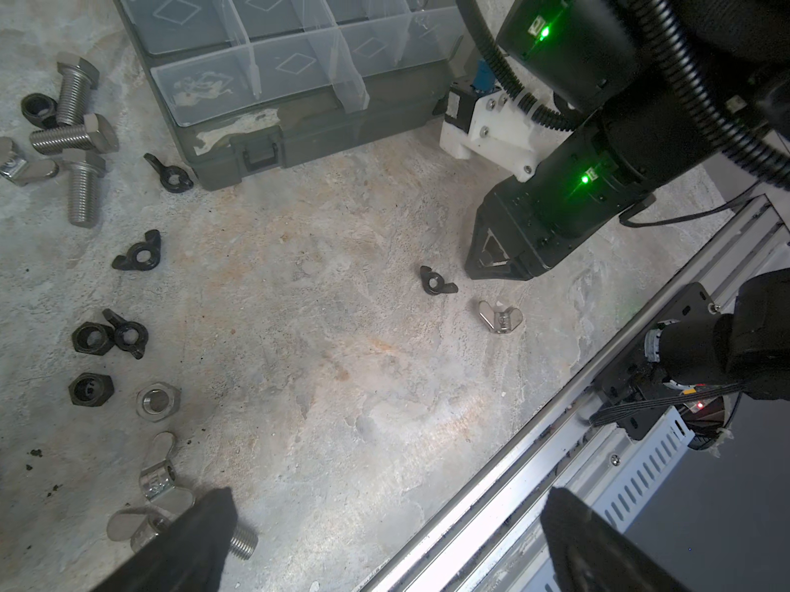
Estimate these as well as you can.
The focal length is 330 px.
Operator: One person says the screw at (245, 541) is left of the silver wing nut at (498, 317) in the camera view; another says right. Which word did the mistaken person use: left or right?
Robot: Right
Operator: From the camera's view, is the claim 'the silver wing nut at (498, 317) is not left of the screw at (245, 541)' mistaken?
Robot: No
